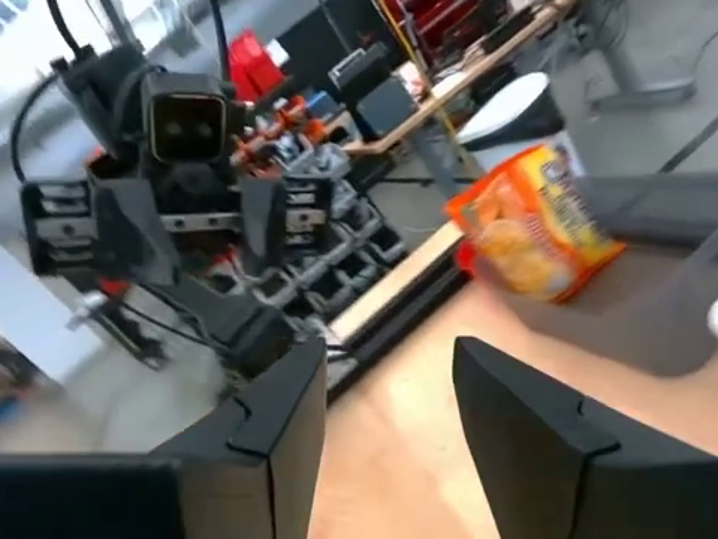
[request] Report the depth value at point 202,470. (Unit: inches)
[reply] 1.5
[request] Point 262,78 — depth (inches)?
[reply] 80.4
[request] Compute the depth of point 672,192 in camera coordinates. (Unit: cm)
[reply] 39.5
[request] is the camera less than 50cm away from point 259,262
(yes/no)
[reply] yes
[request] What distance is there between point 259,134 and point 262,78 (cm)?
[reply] 23.0
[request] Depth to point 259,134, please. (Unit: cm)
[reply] 207.3
